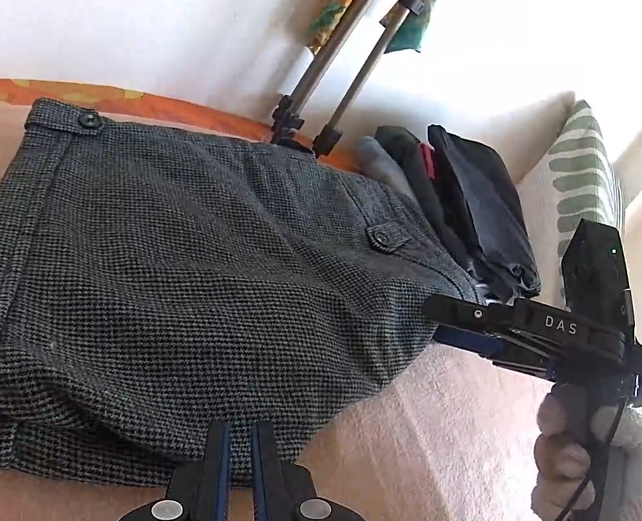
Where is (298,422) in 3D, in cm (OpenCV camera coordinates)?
(-0.9, 7.4, 17.1)

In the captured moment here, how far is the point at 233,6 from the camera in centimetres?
37.5

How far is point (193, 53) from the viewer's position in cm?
39.9

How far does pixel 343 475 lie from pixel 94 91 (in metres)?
0.432

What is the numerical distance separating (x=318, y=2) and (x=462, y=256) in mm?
341

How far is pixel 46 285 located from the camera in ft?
0.475

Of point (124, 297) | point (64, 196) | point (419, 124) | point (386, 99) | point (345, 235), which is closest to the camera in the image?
point (124, 297)

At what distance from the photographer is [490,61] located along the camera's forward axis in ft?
1.875

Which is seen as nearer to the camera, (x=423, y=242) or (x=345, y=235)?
(x=345, y=235)

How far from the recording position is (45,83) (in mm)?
322

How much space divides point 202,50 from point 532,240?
2.287ft

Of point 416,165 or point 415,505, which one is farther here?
point 416,165

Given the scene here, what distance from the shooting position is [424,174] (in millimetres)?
495

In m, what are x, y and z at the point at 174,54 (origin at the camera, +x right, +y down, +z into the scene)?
(-0.151, -0.245, 0.388)

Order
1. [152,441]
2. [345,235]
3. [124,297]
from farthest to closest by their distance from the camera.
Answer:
1. [345,235]
2. [124,297]
3. [152,441]

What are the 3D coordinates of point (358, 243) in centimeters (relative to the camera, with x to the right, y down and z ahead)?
(3.1, -1.5, 32.9)

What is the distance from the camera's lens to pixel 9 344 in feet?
0.353

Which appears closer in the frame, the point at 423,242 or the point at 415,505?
the point at 415,505

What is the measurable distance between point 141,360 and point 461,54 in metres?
0.628

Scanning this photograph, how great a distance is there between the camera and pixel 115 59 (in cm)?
35.7

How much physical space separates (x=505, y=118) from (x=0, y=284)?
2.675 feet

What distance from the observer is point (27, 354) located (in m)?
0.109

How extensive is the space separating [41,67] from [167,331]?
1.224 ft
